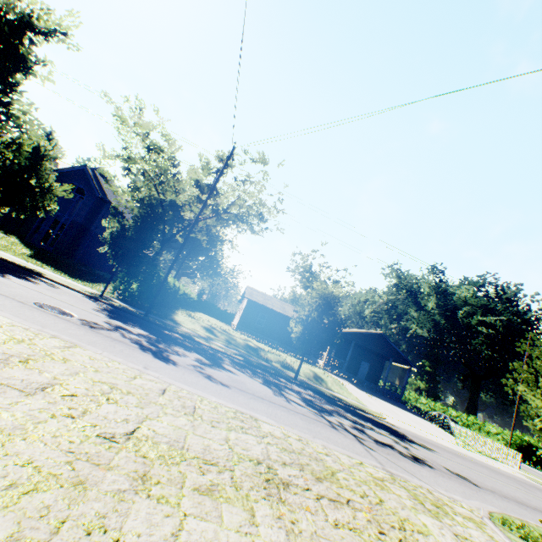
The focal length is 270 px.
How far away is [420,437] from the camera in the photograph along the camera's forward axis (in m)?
15.4

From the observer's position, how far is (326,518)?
339cm

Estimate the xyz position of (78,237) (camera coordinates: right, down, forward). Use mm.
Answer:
(-19095, -3315, 26859)

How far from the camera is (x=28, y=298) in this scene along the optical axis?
8.03 meters

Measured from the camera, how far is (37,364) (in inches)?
159

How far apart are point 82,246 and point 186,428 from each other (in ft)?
97.0

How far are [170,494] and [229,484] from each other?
0.90 m

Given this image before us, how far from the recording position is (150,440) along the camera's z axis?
3.39 metres

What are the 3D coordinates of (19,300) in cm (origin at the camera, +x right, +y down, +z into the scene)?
(-685, 79, 737)

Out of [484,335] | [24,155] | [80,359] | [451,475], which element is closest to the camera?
[80,359]

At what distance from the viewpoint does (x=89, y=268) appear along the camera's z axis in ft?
87.6

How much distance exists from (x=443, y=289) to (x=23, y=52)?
82153mm

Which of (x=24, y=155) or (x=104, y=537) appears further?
(x=24, y=155)

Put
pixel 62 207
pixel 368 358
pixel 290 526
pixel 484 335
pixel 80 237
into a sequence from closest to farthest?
pixel 290 526 < pixel 80 237 < pixel 62 207 < pixel 368 358 < pixel 484 335

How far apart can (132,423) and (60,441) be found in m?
1.01

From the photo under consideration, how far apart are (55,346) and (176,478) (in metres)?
3.82

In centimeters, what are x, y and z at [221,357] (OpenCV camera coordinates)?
(-237, 415, 1295)

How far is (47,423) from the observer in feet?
9.45

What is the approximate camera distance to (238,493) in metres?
3.12

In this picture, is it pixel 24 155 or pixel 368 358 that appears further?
pixel 368 358

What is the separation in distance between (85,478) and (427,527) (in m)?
5.06

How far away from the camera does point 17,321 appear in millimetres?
5633

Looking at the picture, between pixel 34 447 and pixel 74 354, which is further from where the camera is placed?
pixel 74 354
